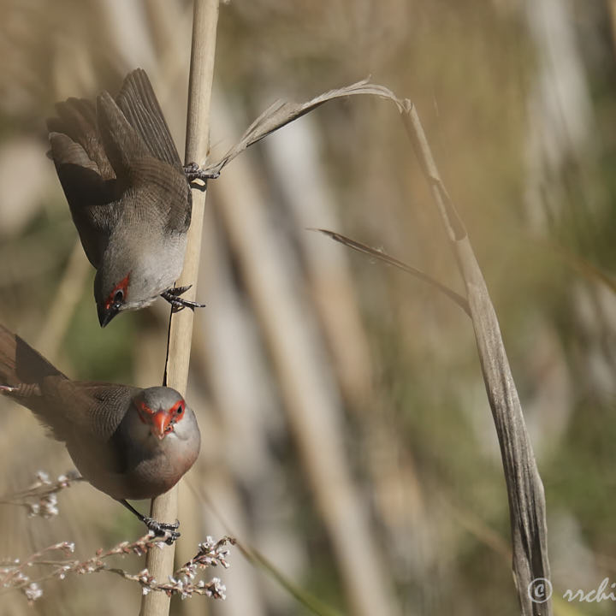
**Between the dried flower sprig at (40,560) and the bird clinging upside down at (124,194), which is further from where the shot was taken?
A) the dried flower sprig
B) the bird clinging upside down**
B

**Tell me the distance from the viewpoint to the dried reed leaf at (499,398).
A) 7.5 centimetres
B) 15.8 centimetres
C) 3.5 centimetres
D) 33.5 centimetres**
D

